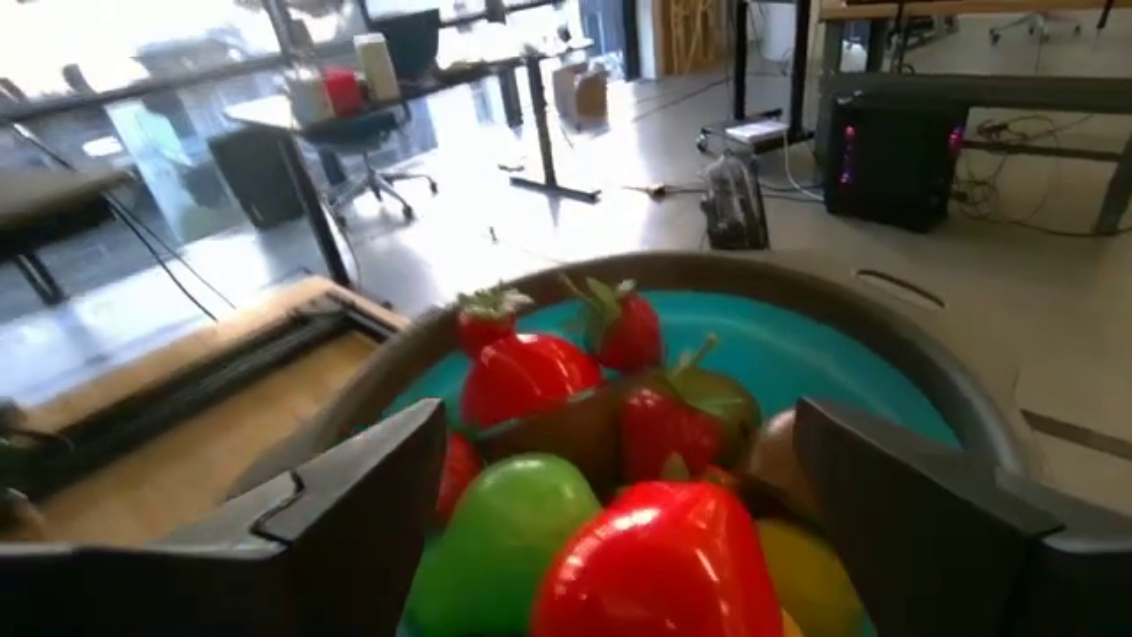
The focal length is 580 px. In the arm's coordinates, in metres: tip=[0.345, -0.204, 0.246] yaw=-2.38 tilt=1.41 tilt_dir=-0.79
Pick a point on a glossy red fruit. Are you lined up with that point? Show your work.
Glossy red fruit: pixel (658, 574)
Spot straight below the gripper: (650, 536)
Gap right in the image ≈ 0.001 m
Gap up in the image ≈ -0.009 m
Image right, in the arm's axes = (cos(yaw), sin(yaw)) = (cos(-2.38), sin(-2.38)) = (-0.724, -0.690)
Image up, in the arm's axes = (-sin(yaw), cos(yaw)) = (0.690, -0.724)
Move = gap right * image right + gap up * image up = 0.001 * (-0.724, -0.690) + (-0.009) * (0.690, -0.724) = (-0.007, 0.006) m
New position = tip + move = (0.345, -0.204) + (-0.007, 0.006) = (0.338, -0.198) m
Length of the move = sqrt((-0.007)^2 + 0.006^2) = 0.009 m
Lined up (within 0.02 m)? 0.009 < 0.02, so yes
